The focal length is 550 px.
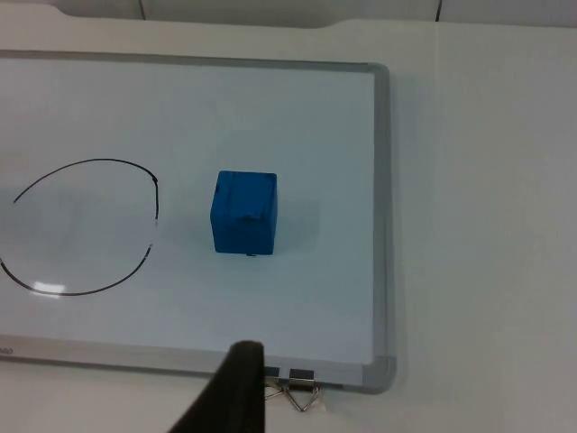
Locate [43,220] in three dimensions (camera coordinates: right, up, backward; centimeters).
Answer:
(-21.7, 1.0, -49.3)

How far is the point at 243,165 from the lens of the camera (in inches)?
20.85

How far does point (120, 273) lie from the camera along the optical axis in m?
0.453

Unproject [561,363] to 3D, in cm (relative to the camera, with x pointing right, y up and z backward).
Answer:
(19.6, -9.5, -39.8)

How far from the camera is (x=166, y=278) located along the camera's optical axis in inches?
17.65

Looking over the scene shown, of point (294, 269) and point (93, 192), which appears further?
point (93, 192)

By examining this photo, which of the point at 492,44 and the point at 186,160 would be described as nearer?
the point at 186,160

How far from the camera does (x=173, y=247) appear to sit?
46.8 cm

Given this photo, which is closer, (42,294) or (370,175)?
(42,294)

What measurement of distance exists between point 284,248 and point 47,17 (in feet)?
1.649

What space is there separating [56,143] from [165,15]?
286 mm

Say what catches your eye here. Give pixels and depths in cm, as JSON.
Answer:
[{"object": "binder clip", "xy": [303, 397], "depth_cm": 38.7}, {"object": "circle", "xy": [91, 161], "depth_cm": 53.9}, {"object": "blue cube", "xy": [244, 212], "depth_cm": 42.3}]

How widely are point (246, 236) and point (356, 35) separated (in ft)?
1.178

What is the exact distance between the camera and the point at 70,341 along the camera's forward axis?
0.416 metres

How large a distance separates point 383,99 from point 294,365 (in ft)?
1.053

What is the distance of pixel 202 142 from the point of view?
0.552m

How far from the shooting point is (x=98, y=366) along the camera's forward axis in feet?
1.334

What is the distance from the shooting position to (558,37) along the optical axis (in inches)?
25.89
